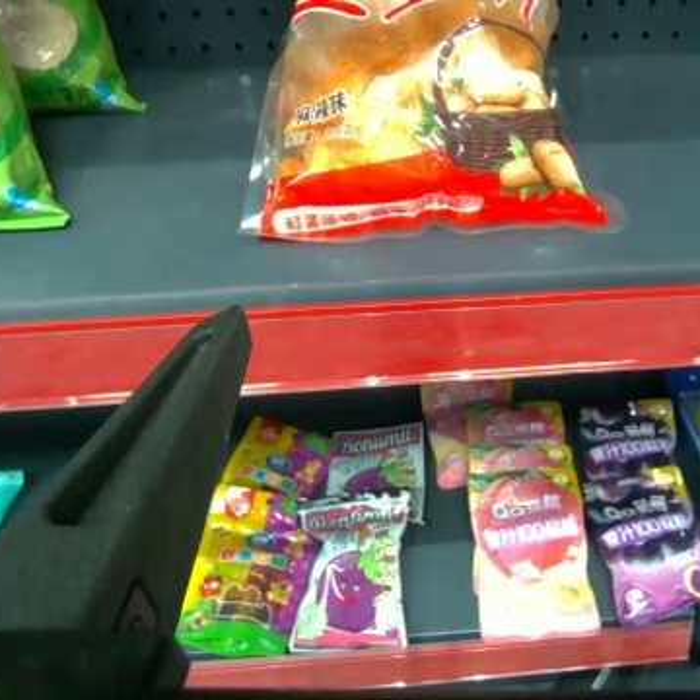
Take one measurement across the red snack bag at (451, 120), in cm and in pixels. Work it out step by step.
Actual size ≈ 15.1 cm
Edges: (263, 120), (557, 120)
Size in pixels = 557 - 263 = 294 px
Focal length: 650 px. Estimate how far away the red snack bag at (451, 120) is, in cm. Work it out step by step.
Depth = focal length × actual size / size in pixels = 650 × 15.1 / 294 = 33.4 cm
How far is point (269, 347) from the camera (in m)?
0.292
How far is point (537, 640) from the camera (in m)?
0.604
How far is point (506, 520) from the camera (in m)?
0.647
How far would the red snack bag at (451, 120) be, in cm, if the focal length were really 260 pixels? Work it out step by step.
Depth = focal length × actual size / size in pixels = 260 × 15.1 / 294 = 13.4 cm
